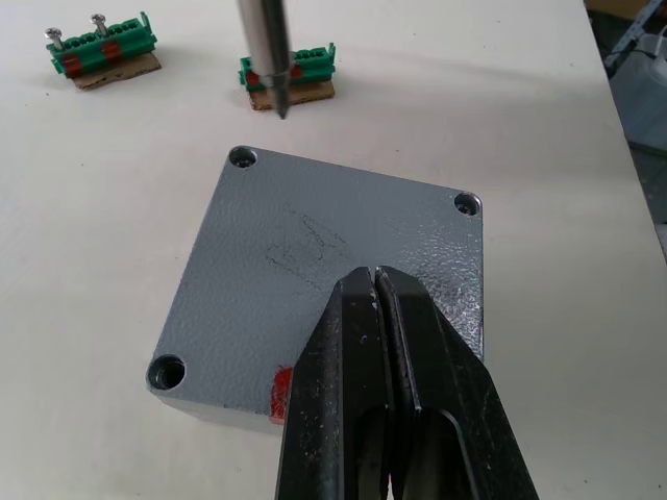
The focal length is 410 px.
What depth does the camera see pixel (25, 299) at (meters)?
0.151
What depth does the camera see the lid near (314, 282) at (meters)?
0.102
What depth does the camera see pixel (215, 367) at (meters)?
0.092
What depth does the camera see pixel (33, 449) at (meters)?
0.130
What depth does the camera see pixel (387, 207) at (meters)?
0.116
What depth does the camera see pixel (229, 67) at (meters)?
0.219
